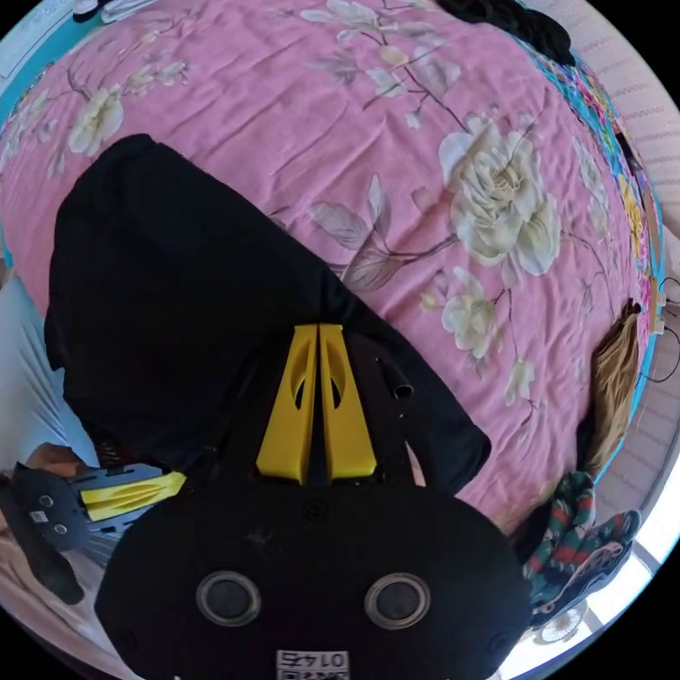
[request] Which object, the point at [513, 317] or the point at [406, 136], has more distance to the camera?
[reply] point at [513, 317]
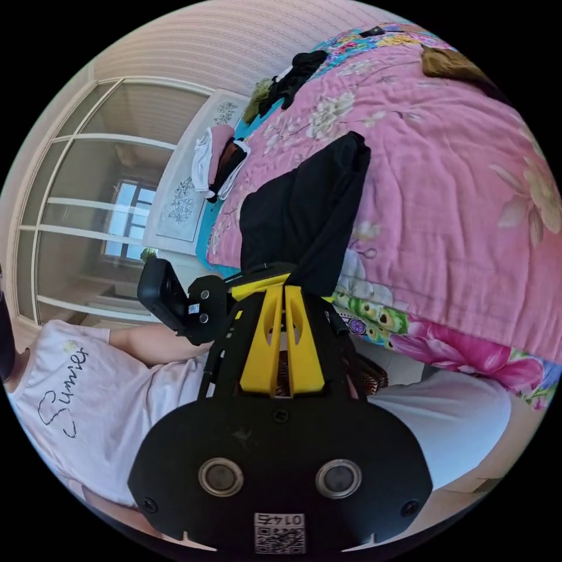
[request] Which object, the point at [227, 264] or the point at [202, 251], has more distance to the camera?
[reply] point at [202, 251]
